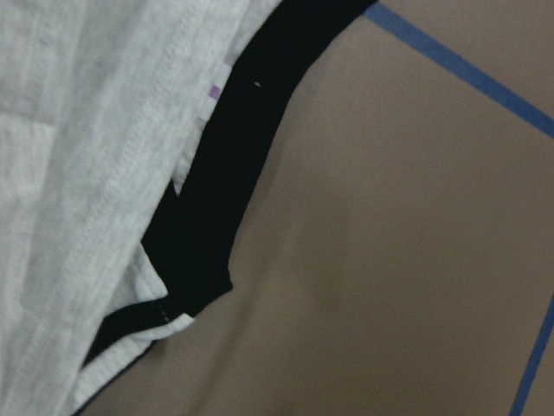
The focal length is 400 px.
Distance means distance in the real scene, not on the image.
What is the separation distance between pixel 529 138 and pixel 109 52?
8.79 inches

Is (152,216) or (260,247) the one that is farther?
(260,247)

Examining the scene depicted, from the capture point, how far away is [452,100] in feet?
0.688

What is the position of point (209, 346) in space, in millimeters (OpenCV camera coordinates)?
(-31, 62, 179)

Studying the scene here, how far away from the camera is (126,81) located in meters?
0.156

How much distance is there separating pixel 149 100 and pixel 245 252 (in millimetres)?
76

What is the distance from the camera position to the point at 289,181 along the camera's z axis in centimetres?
18.5

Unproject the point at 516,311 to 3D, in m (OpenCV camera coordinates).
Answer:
(0.141, 0.062, 0.237)

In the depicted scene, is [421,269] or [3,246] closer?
[3,246]

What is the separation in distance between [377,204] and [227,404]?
119 mm

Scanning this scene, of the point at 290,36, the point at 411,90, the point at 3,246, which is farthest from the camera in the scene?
the point at 411,90

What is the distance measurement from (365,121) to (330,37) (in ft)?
0.139

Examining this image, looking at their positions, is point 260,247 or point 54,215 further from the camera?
point 260,247

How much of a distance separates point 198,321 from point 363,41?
0.493 ft

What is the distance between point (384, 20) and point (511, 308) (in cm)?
17.8

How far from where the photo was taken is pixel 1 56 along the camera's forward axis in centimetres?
14.0

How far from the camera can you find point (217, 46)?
0.163 meters

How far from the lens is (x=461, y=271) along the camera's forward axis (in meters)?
0.221

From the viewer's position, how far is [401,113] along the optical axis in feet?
0.658

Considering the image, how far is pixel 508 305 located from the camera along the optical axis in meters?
0.235

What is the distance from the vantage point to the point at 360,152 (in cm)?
19.5

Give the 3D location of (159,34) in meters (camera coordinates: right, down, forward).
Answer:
(-0.047, -0.068, 0.158)

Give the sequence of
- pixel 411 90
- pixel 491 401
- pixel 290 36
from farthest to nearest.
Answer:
1. pixel 491 401
2. pixel 411 90
3. pixel 290 36
